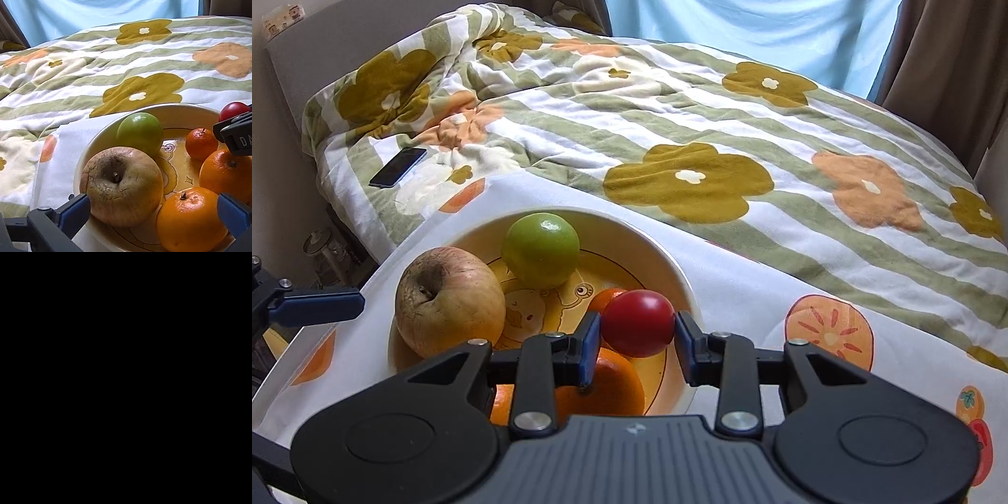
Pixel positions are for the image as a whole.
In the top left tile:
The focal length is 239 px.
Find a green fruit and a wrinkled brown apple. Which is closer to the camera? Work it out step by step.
Green fruit: pixel (140, 129), depth ~ 24.6 cm
Wrinkled brown apple: pixel (123, 185), depth ~ 18.1 cm
Comparison: 18.1 < 24.6
Closer: wrinkled brown apple
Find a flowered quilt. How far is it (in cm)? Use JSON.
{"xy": [126, 72], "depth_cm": 80.2}
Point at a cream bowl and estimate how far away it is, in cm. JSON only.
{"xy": [97, 142], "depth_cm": 26.0}
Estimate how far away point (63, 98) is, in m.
0.73
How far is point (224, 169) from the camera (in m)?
0.20
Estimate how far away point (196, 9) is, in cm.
138.8
